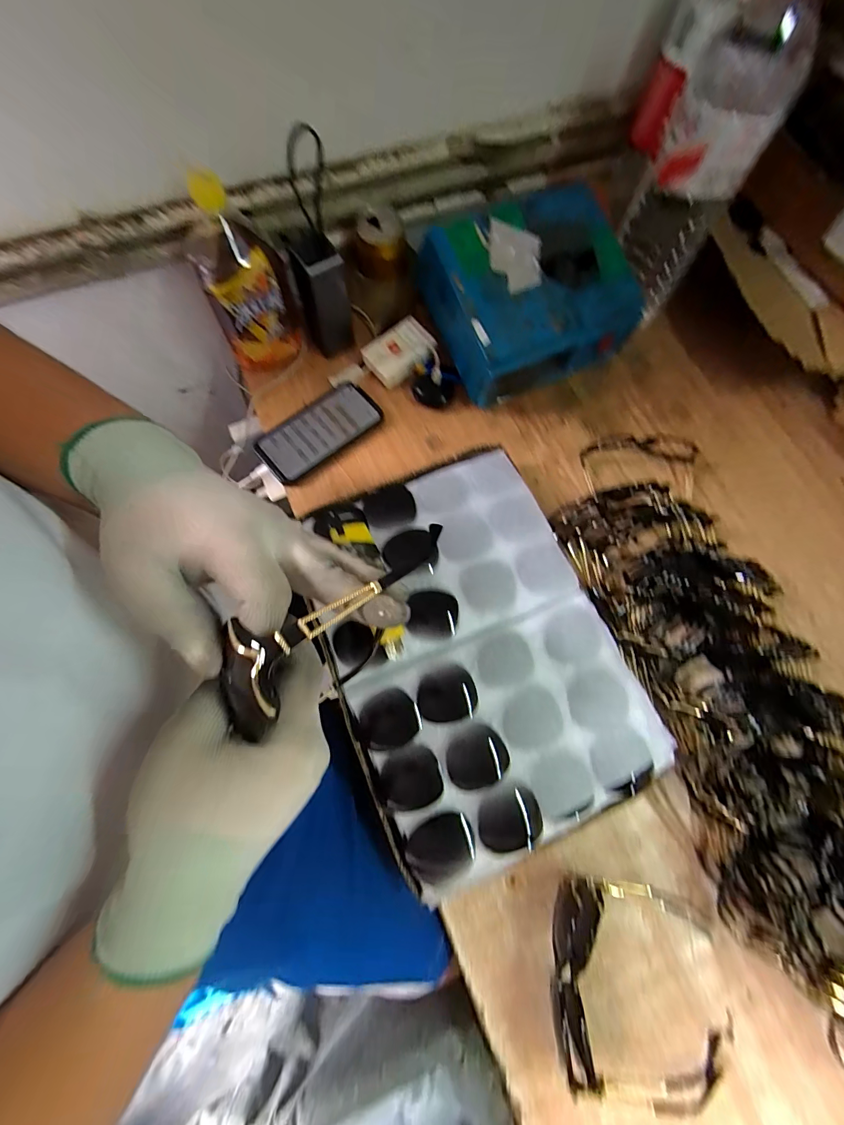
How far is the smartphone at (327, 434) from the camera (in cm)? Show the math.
Edges: (269, 469), (371, 398)
True size parallel to the image plane ~ 16.4 cm
Apparent size = sqrt((371 - 269)**2 + (469 - 398)**2) = 124 px
Focal length ~ 400 px
Distance from the camera = focal length * true size / apparent size = 400 * 16.4 / 124 = 52.9 cm
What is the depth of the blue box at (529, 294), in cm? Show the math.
Edges: (435, 327), (624, 253)
True size parallel to the image plane ~ 26.7 cm
Apparent size = sqrt((624 - 435)**2 + (327 - 253)**2) = 203 px
Distance from the camera = focal length * true size / apparent size = 400 * 26.7 / 203 = 52.6 cm
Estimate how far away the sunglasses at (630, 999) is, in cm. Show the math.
Edges: (641, 883), (641, 1108)
True size parallel to the image plane ~ 20.0 cm
Apparent size = 1108 - 883 = 225 px
Distance from the camera = focal length * true size / apparent size = 400 * 20.0 / 225 = 35.6 cm
